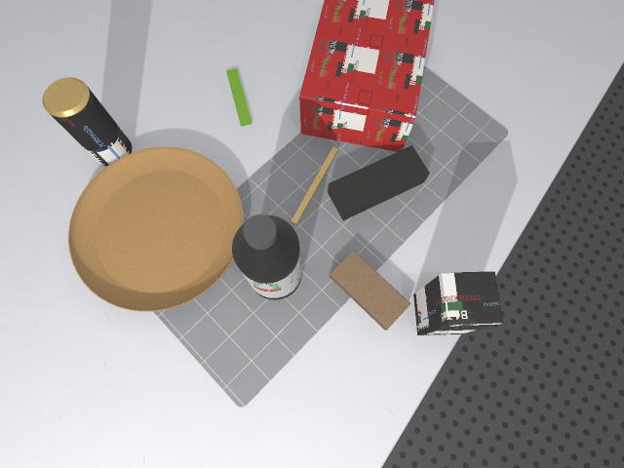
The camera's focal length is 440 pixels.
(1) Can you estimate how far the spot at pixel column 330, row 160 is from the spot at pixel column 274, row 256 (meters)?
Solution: 0.235
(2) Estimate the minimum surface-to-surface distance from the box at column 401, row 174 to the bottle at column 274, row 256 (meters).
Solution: 0.080
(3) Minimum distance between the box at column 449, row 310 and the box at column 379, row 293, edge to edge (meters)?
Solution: 0.009
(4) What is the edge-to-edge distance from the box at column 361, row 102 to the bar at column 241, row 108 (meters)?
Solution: 0.074
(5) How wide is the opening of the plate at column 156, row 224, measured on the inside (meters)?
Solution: 0.222
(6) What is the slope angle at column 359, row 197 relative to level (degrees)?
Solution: 0
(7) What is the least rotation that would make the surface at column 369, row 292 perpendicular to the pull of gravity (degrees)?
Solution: 0
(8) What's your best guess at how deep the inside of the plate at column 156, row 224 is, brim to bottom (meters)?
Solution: 0.018
